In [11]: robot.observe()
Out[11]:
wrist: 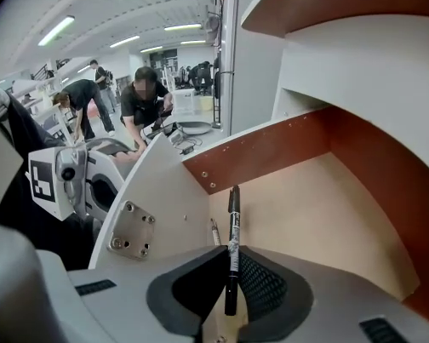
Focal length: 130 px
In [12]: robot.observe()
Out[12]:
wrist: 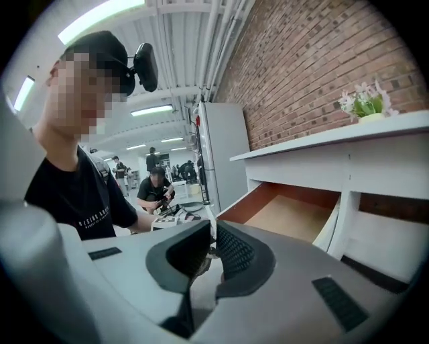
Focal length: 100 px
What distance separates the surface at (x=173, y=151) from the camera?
166.5 in

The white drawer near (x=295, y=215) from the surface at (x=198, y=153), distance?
77.8 in

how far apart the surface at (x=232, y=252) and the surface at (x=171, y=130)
189.7 in

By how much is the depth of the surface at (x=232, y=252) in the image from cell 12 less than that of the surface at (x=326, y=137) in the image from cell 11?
3.9 in

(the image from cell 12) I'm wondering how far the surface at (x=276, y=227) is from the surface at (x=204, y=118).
48.1 in

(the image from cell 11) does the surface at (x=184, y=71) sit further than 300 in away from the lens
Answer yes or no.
no

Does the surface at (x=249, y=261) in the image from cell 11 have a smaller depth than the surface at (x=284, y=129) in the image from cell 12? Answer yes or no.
yes

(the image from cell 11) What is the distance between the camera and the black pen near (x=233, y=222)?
4.5 in

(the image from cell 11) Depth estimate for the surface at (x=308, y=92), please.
4.3 in

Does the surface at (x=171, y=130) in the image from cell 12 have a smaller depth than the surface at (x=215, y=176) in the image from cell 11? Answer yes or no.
no

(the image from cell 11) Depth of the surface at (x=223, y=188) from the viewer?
9.8 in

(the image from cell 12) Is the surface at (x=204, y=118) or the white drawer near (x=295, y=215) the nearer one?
the white drawer near (x=295, y=215)

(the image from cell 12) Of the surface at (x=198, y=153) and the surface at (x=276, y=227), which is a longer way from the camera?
the surface at (x=198, y=153)

